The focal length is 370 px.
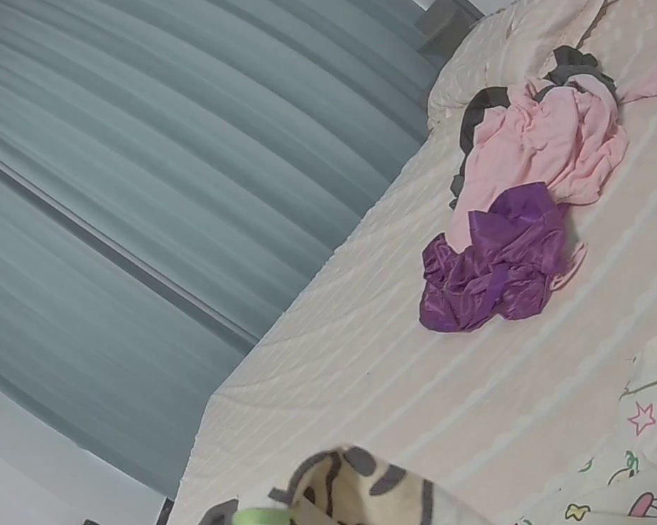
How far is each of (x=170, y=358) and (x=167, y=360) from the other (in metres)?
0.022

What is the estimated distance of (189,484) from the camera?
1016mm

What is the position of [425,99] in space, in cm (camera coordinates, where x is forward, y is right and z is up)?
(165.1, 45.5, 73.4)

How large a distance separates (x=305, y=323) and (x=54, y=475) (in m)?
2.139

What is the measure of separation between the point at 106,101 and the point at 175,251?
0.795 metres

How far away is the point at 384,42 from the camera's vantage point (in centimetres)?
156.4

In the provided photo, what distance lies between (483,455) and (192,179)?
156.2 cm

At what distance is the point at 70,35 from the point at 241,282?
1.479m

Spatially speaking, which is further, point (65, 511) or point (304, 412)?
point (65, 511)

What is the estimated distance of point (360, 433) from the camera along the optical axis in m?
0.559

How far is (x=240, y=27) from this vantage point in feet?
4.672

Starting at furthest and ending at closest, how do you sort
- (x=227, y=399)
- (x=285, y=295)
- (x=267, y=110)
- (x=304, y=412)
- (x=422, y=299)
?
(x=285, y=295) → (x=267, y=110) → (x=227, y=399) → (x=304, y=412) → (x=422, y=299)

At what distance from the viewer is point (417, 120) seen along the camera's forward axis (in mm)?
1650

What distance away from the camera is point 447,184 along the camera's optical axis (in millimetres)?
914

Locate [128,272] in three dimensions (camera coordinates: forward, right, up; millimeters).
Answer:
(1671, -1001, -33)

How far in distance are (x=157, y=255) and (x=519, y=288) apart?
161.0 centimetres

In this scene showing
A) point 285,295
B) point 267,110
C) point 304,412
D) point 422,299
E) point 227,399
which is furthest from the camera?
point 285,295

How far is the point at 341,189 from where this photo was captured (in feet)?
5.400

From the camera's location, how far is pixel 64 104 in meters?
1.415

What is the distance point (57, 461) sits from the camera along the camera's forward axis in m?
1.784

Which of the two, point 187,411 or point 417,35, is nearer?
point 417,35

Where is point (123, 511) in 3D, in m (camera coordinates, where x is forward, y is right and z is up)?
(1.857, -1.320, -1.686)
